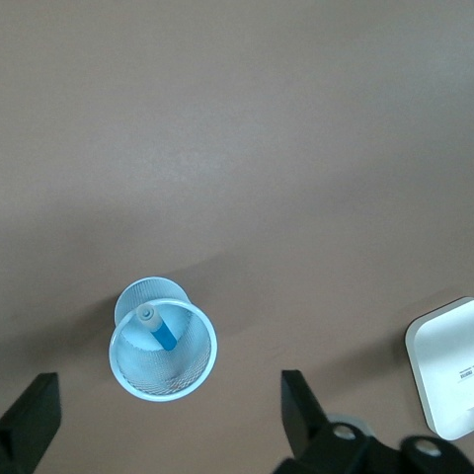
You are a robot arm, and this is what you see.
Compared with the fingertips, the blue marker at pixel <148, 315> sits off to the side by 2.4 centimeters to the left.
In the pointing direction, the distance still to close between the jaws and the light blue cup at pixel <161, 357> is 22.2 centimeters.
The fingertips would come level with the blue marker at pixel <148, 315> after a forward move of 13.1 centimeters.
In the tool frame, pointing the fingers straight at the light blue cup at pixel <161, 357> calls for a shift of 2.3 centimeters to the left and 9.0 centimeters down.
